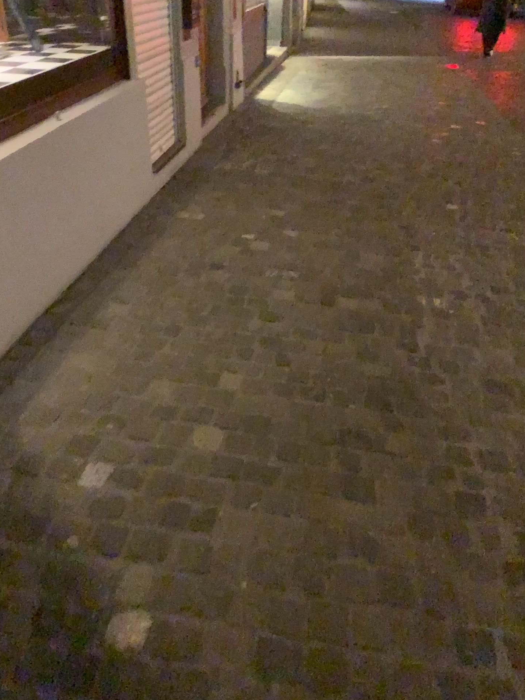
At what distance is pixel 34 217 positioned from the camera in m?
2.22

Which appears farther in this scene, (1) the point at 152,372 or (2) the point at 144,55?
(2) the point at 144,55

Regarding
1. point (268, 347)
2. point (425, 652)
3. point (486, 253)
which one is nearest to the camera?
point (425, 652)

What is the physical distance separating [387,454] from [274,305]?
966 millimetres

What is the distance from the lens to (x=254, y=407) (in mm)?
1956

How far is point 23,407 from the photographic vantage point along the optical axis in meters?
1.88

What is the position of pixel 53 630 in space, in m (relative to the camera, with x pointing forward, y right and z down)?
(1.27, -0.45, 0.61)

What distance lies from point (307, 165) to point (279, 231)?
1388 millimetres

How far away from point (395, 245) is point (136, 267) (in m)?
1.43

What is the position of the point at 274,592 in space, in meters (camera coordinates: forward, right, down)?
(1.39, 0.03, 0.58)

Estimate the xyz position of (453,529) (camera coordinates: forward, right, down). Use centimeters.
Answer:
(159, 52, 49)

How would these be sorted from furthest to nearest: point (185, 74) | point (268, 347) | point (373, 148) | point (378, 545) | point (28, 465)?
point (373, 148)
point (185, 74)
point (268, 347)
point (28, 465)
point (378, 545)

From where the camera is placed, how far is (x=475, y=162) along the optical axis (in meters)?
4.72

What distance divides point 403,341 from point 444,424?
1.68 feet

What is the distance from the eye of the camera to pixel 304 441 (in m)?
1.84

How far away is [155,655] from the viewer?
4.09ft

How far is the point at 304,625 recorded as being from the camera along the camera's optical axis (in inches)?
52.2

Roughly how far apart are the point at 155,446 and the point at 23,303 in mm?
878

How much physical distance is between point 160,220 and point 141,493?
2.04 meters

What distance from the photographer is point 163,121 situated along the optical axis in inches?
145

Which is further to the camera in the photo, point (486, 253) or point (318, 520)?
point (486, 253)

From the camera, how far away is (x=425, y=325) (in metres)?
2.52

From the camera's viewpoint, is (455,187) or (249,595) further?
(455,187)
